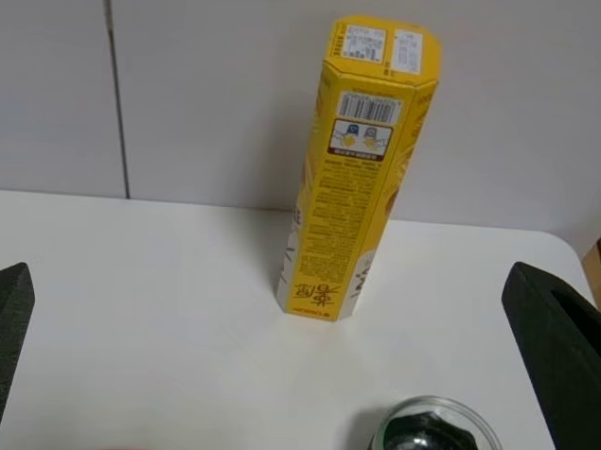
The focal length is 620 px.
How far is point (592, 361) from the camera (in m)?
0.09
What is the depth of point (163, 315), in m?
0.48
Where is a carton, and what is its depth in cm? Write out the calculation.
Position in the image: (360, 172)
Opposite edges: (305, 159), (403, 181)
Span in the image = √((403 - 305)² + (181 - 159)²) = 100 px
Physical span ≈ 5.9 cm
Depth = focal length · physical span / span in the image = 620 · 5.9 / 100 = 36.6 cm
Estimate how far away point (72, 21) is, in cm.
41.6
